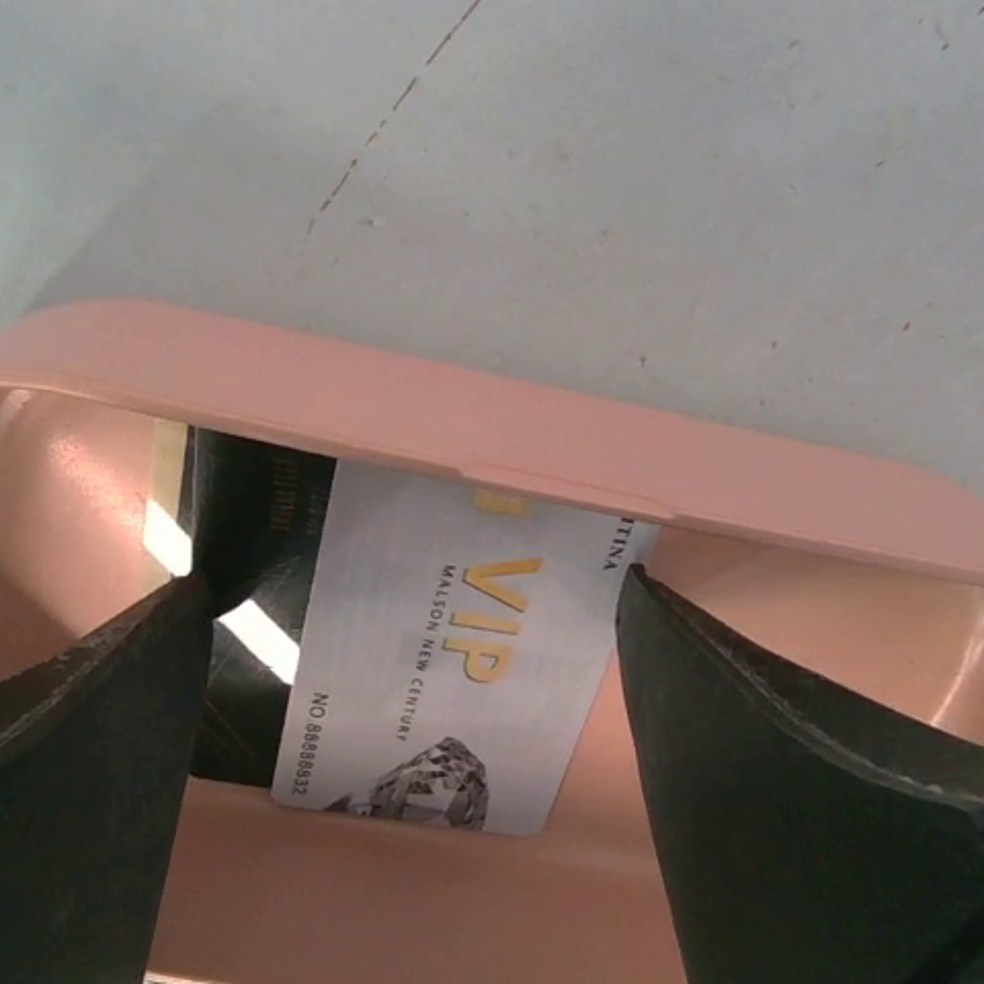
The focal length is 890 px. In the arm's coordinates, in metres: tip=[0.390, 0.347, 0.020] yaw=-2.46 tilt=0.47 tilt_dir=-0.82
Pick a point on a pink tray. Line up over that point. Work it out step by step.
Pink tray: pixel (529, 441)
Where the gripper would land: (413, 582)
Gap right in the picture: about 0.016 m
Gap up in the picture: about 0.039 m
Picture right, in the arm's axes = (cos(yaw), sin(yaw)) = (cos(-2.46), sin(-2.46)) = (-0.777, -0.630)
Picture up, in the arm's axes = (-sin(yaw), cos(yaw)) = (0.630, -0.777)
Move = gap right * picture right + gap up * picture up = 0.016 * (-0.777, -0.630) + 0.039 * (0.630, -0.777) = (0.012, -0.040) m
Target = tip + move = (0.390, 0.347) + (0.012, -0.040) = (0.402, 0.307) m
Distance to move = sqrt(0.012^2 + (-0.040)^2) = 0.042 m
Already lined up (within 0.02 m)? 0.042 >= 0.02, so no
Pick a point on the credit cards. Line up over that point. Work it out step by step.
Credit cards: pixel (447, 657)
Where the gripper would land: (413, 582)
Gap right in the picture: about 0.006 m
Gap up in the picture: about -0.016 m
Picture right, in the arm's axes = (cos(yaw), sin(yaw)) = (cos(-2.46), sin(-2.46)) = (-0.777, -0.630)
Picture up, in the arm's axes = (-sin(yaw), cos(yaw)) = (0.630, -0.777)
Move = gap right * picture right + gap up * picture up = 0.006 * (-0.777, -0.630) + (-0.016) * (0.630, -0.777) = (-0.015, 0.009) m
Target = tip + move = (0.390, 0.347) + (-0.015, 0.009) = (0.375, 0.356) m
Distance to move = sqrt((-0.015)^2 + 0.009^2) = 0.017 m
Already lined up (within 0.02 m)? 0.017 < 0.02, so yes
